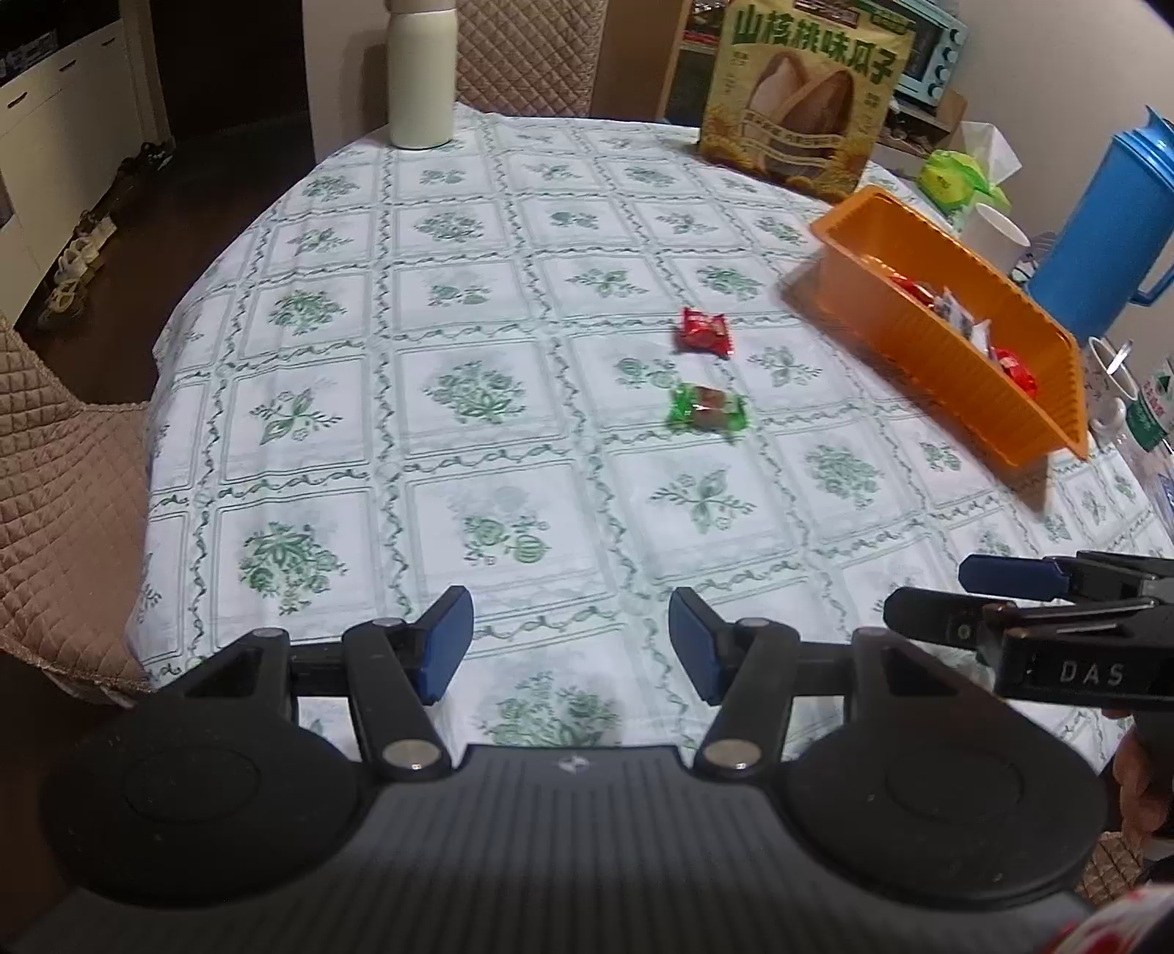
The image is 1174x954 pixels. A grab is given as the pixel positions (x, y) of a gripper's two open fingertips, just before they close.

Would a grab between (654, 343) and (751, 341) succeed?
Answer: Yes

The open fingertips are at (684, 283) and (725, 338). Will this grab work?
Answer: No

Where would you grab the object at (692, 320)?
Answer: [[646, 342], [757, 340]]

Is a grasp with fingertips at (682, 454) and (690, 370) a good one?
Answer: Yes

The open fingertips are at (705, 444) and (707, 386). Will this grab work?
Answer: Yes

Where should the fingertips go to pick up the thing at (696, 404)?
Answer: [[705, 374], [706, 459]]

